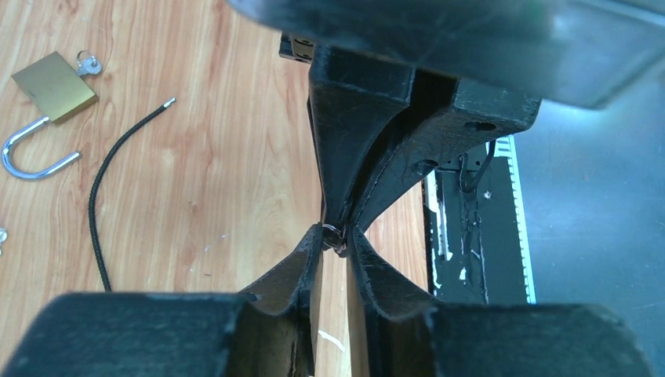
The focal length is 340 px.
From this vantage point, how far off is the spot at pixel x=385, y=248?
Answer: 39.0 cm
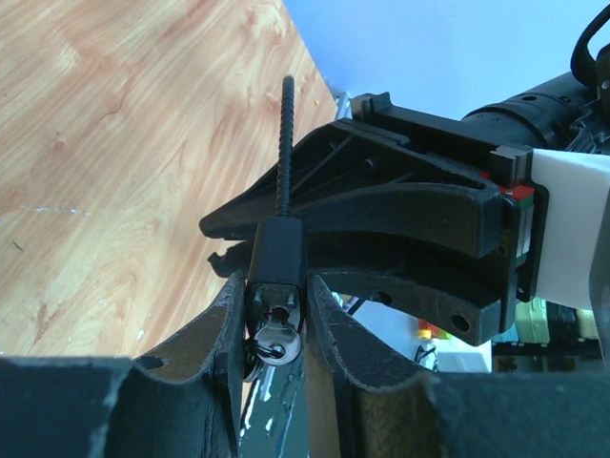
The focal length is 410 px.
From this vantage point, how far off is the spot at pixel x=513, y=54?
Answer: 60.7 cm
